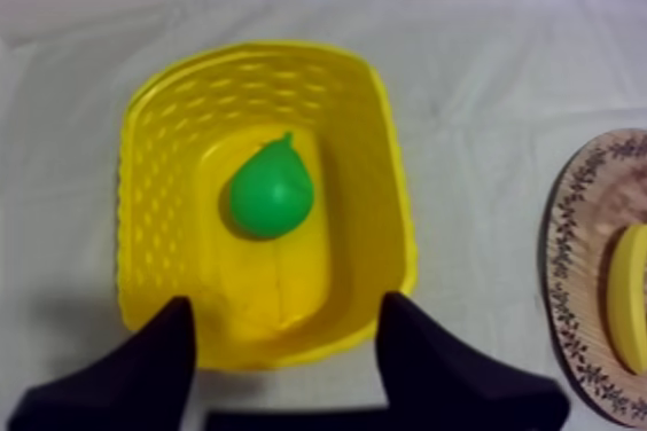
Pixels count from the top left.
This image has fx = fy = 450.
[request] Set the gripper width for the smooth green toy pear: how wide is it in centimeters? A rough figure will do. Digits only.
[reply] 7
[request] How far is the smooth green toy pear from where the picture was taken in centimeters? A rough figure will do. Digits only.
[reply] 33
